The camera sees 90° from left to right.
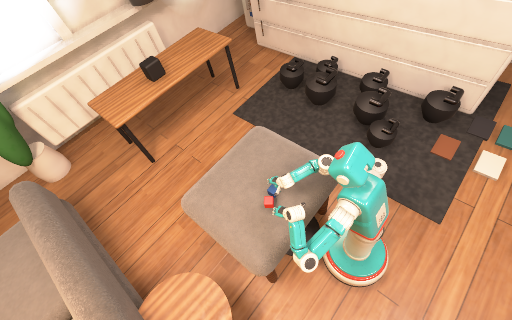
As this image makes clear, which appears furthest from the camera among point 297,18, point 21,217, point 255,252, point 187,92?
point 187,92

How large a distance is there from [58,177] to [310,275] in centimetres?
252.3

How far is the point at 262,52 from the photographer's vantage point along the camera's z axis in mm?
3250

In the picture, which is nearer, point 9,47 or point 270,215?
point 270,215

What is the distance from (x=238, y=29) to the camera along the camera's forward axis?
367.5cm

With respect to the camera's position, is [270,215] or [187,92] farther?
[187,92]

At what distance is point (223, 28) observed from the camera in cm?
376.1

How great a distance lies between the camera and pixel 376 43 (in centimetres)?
227.9

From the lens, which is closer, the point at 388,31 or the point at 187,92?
the point at 388,31

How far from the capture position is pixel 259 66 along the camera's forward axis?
3092 millimetres

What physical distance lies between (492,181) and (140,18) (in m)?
3.594

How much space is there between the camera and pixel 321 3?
2358 millimetres

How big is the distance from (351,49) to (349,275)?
2.033 metres

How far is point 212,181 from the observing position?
1545 millimetres

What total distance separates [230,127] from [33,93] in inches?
70.87

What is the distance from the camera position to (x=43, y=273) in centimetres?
148.8

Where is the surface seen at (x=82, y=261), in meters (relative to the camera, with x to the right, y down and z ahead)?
(-0.908, 0.531, 1.342)

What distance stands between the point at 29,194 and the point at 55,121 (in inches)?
47.09

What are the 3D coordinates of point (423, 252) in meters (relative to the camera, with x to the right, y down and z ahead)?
(1.087, 0.600, 1.664)

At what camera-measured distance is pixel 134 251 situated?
1990 millimetres

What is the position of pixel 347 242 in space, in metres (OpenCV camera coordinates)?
(0.524, 0.473, 1.469)

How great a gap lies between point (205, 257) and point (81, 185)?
1.509m

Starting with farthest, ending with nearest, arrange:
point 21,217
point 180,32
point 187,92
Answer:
point 180,32
point 187,92
point 21,217
